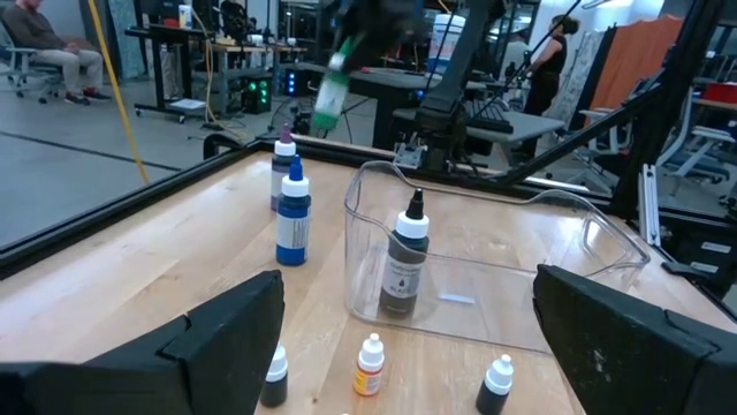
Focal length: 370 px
(1) Looking at this image, which object is farther from the gripper's fingertips: the small bottle seen at (403, 266) or the blue-capped bottle seen at (295, 201)?
Solution: blue-capped bottle
(2) Tell me which is closer to the gripper's fingertips, the purple-capped bottle seen at (285, 148) or the dark food coloring bottle seen at (498, 380).
Solution: dark food coloring bottle
